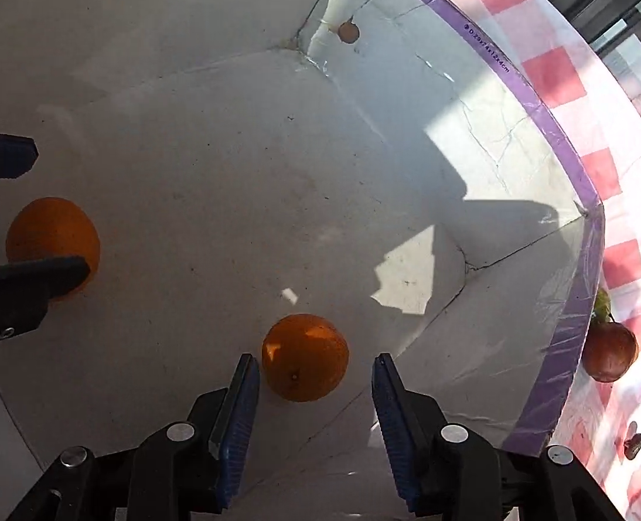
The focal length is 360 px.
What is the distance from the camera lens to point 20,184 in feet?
0.485

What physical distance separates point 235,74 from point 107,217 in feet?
0.467

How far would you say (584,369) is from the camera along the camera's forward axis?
299 mm

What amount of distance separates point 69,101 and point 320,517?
25.2 centimetres

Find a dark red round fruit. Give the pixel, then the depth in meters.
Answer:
(610,352), 0.262 meters

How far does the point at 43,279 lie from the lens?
0.082 metres

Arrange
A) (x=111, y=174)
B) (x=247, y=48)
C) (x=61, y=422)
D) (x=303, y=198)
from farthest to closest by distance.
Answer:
(x=247, y=48) > (x=303, y=198) > (x=111, y=174) > (x=61, y=422)

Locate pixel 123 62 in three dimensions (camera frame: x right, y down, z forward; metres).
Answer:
(-0.120, -0.125, 0.175)

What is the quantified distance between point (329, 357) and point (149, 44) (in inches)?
8.28

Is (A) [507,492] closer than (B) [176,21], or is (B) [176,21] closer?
(A) [507,492]

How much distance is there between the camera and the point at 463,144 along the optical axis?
224 millimetres

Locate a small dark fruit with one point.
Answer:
(635, 445)

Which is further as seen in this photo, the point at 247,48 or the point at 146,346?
the point at 247,48

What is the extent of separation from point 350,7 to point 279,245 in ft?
0.613

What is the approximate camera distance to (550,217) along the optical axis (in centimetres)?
19.4

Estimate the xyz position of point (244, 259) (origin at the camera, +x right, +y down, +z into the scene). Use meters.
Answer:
(-0.041, 0.000, 0.190)

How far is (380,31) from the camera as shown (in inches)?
8.69

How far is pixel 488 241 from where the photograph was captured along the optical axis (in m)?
0.238

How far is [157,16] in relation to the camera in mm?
162
